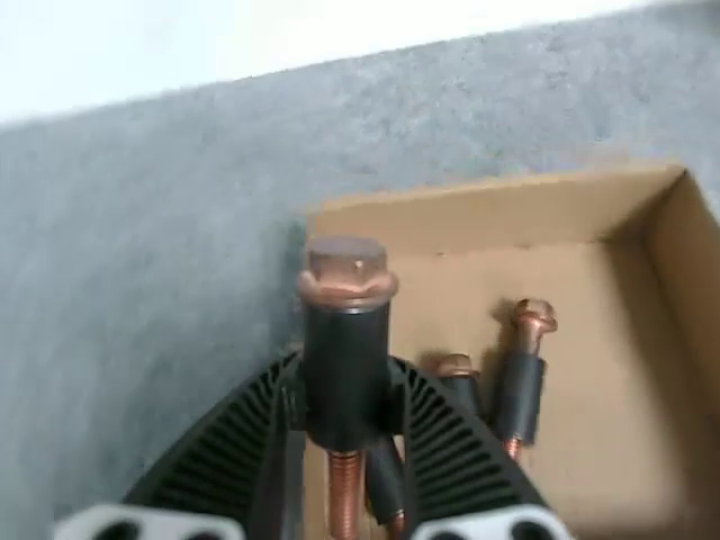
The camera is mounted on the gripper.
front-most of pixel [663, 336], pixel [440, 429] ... pixel [440, 429]
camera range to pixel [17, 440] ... 239 millimetres
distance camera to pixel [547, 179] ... 204 millimetres
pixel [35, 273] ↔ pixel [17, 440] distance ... 94 millimetres
